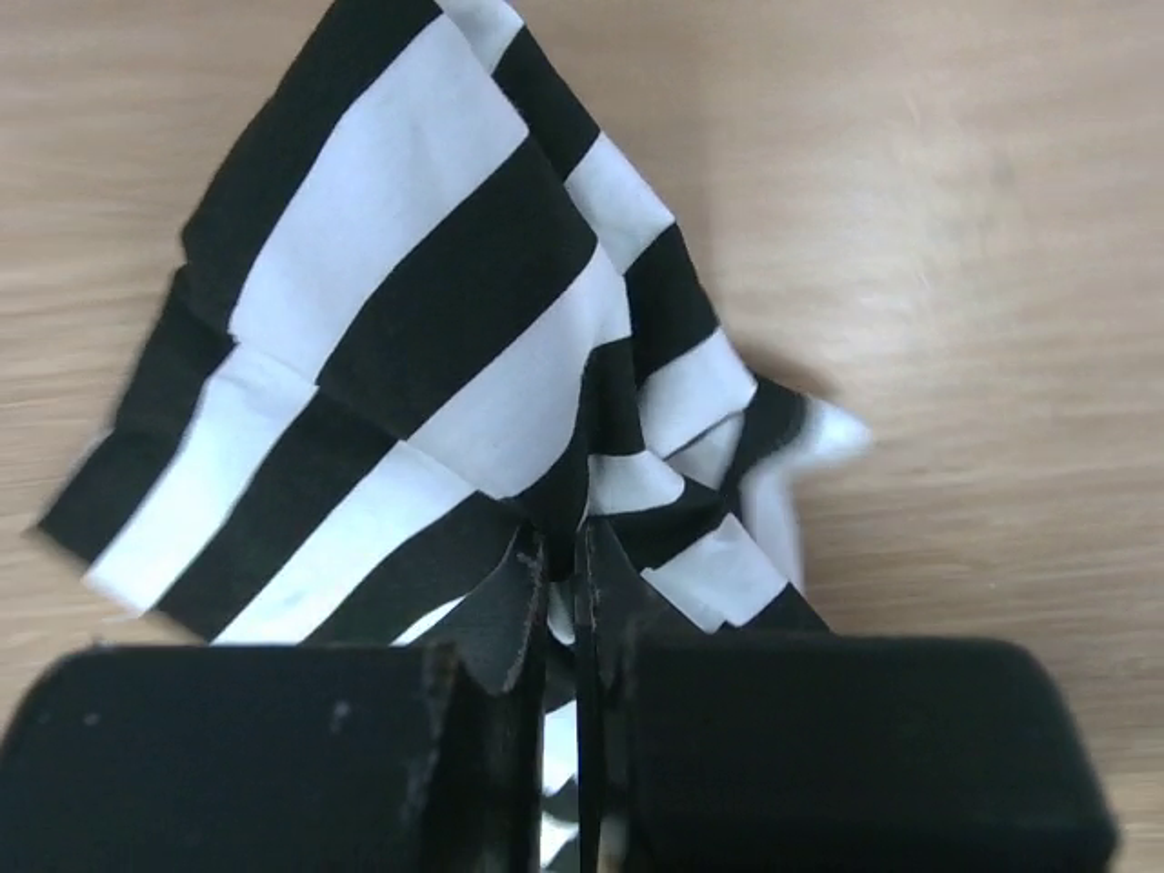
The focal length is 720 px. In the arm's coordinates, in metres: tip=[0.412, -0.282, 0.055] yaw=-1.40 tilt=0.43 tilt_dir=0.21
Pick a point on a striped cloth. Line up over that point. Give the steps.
Striped cloth: pixel (419, 346)
Spot straight below the gripper: (569, 496)
Gap right in the image ≈ -0.032 m
Gap up in the image ≈ 0.033 m
Image right, in the arm's axes = (cos(yaw), sin(yaw)) = (cos(-1.40), sin(-1.40)) = (0.170, -0.985)
Image up, in the arm's axes = (-sin(yaw), cos(yaw)) = (0.985, 0.170)
Move = gap right × image right + gap up × image up = -0.032 × (0.170, -0.985) + 0.033 × (0.985, 0.170) = (0.027, 0.037) m
Goal = tip + move = (0.412, -0.282) + (0.027, 0.037) = (0.439, -0.245) m
Length of the move = √(0.027² + 0.037²) = 0.046 m
Already lined up (within 0.02 m)? 0.046 ≥ 0.02, so no
